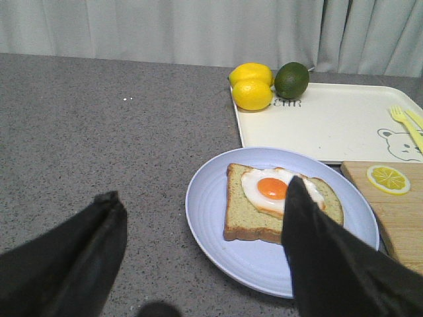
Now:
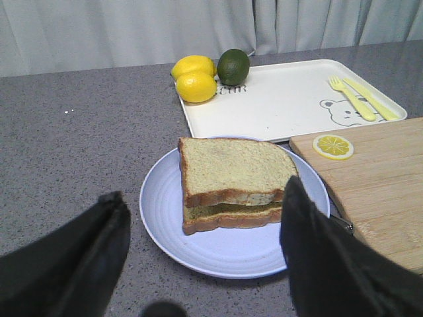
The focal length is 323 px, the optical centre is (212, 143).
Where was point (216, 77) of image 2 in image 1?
[272, 88]
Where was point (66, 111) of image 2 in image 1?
[125, 99]
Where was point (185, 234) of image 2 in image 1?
[225, 239]
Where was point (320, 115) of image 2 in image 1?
[376, 144]
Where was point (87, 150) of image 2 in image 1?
[140, 139]
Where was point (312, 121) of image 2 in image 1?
[367, 148]
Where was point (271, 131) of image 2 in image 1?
[323, 151]
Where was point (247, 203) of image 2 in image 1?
hidden
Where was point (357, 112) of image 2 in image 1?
[416, 147]
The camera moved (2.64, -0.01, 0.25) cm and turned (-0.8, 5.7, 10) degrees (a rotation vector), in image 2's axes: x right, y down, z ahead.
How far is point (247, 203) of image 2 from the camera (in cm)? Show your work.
Same point in image 1: hidden, so can't triangulate
Depth ≈ 35.6 cm
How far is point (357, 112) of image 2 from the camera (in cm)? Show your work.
Same point in image 1: (416, 147)
Lens distortion: small
Without the rotation = (416, 147) rotated by (0.8, -5.7, -10) degrees = (371, 112)
Shift in x = 371 − 357 = 14 px
Pixels from centre = 371 − 212 = 159 px
Depth = (focal length × move right − pixels from centre × move ahead) / shift = (323 × 2.64 − 159 × 0.25) / 14 = (852.72 − 39.75) / 14 = 812.97 / 14 = 58.1 cm
